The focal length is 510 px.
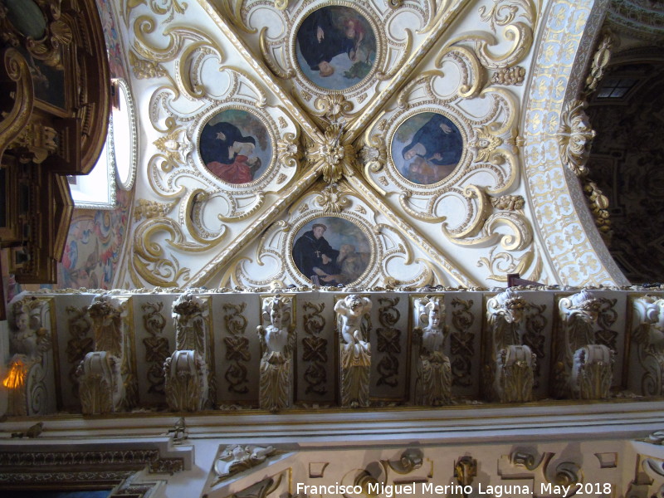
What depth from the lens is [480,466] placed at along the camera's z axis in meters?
4.81

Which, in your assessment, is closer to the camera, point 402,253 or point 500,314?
point 500,314

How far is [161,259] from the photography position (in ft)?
32.1

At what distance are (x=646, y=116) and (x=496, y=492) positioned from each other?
1009 cm

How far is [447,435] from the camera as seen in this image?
486cm

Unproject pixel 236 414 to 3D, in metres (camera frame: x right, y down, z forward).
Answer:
(-0.97, 1.69, 5.14)

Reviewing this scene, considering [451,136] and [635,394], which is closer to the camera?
[635,394]

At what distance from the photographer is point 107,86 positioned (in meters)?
6.03

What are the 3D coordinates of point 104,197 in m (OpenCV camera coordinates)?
(-4.04, -0.92, 8.96)

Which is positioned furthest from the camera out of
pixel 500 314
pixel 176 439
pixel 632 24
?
pixel 632 24

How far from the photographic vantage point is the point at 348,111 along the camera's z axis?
1039cm

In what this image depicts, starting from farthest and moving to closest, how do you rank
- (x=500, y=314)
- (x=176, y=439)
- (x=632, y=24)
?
(x=632, y=24) → (x=500, y=314) → (x=176, y=439)

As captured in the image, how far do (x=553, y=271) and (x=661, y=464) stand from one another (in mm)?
4622

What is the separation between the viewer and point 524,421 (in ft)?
16.5

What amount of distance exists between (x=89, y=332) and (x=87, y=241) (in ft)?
9.49

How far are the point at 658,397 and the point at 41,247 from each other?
682 cm

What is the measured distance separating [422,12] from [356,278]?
530cm

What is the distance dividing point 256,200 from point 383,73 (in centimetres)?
358

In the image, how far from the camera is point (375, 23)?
972 centimetres

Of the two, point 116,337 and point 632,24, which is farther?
point 632,24

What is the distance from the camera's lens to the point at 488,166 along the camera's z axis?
387 inches

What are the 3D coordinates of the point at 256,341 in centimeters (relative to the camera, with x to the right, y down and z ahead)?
(-87, 106, 579)

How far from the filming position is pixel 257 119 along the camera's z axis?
33.6ft
